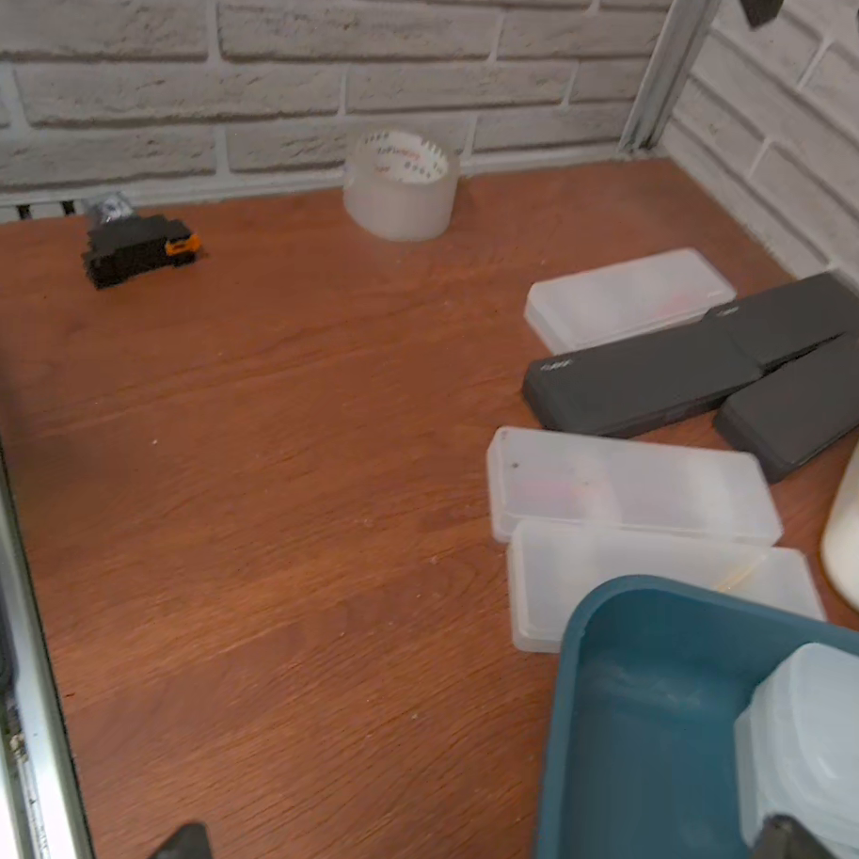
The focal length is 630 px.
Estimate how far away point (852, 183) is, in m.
0.639
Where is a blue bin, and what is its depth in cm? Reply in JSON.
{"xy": [668, 653], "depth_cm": 34.4}
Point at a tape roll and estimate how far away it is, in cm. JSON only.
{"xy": [405, 214], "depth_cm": 52.8}
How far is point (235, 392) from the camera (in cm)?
40.8
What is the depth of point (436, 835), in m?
0.294
